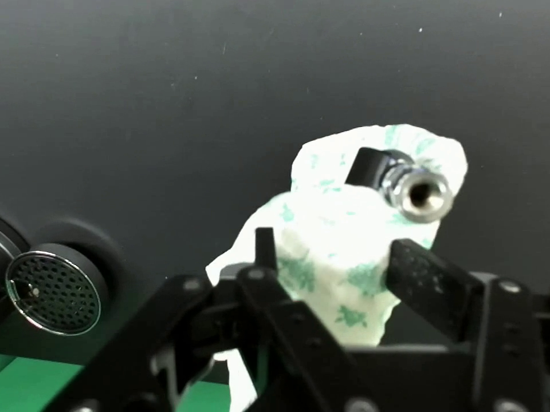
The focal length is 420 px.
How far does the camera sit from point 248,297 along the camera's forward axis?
0.11m

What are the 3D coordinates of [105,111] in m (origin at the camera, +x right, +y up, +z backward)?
(-0.131, 0.073, -0.321)

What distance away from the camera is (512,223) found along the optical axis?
1.049ft

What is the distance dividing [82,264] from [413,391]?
1.074 feet

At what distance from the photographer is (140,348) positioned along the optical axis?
91 millimetres

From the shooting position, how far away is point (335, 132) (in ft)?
1.00

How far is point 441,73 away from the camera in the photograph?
28.1 cm

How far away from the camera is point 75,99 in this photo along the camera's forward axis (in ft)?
1.05

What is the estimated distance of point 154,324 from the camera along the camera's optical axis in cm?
9.9

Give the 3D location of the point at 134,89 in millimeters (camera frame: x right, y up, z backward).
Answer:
(-105, 87, -310)

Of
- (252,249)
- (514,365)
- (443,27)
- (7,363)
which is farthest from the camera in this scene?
(7,363)

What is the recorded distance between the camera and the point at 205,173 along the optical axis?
33.2 cm

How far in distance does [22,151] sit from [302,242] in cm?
29.1

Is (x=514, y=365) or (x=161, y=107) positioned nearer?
(x=514, y=365)

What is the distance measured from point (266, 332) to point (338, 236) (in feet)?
0.24

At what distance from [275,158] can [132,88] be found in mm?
118

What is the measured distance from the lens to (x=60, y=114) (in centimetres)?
32.6

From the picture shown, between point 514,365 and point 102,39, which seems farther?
point 102,39

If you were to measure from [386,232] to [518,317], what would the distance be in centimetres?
6.7

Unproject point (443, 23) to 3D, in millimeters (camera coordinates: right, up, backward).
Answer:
(105, 115, -268)

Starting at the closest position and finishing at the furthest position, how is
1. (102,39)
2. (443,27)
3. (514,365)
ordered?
(514,365), (443,27), (102,39)

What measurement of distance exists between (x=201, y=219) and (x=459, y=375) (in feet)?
0.93

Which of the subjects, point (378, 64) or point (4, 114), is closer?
point (378, 64)
